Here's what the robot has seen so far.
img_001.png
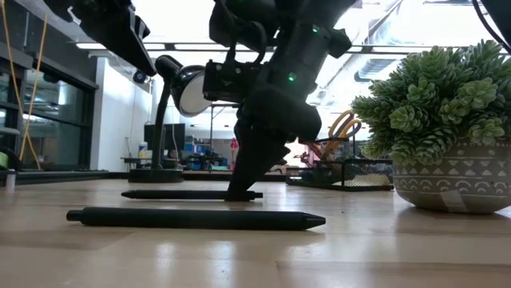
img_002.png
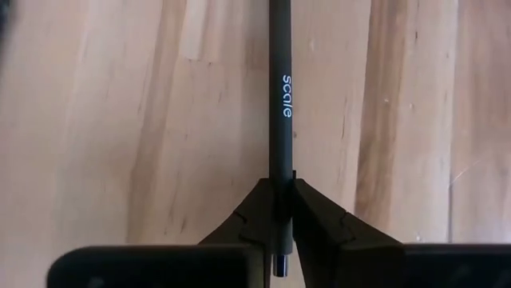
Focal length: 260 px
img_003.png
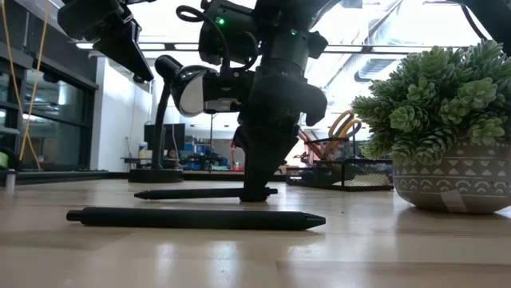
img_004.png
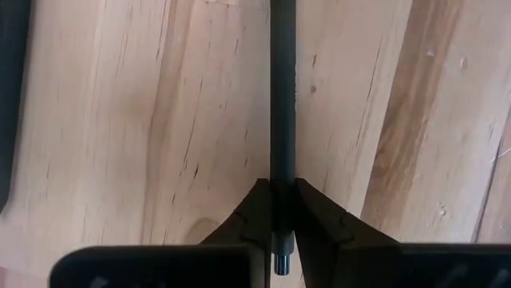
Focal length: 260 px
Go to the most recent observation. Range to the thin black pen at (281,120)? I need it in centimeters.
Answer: 8.9
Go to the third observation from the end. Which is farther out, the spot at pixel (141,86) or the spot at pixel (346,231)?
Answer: spot at pixel (141,86)
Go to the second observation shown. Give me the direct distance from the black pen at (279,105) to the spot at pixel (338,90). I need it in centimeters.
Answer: 2.7
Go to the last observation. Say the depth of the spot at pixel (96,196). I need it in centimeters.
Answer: 10.4
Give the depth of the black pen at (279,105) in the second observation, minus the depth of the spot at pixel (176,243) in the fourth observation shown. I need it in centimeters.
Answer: -2.4
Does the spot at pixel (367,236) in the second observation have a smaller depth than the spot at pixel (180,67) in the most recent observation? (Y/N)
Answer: Y
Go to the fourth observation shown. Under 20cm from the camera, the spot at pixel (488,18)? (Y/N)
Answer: Y
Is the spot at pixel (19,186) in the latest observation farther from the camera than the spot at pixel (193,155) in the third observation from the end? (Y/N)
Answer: Y
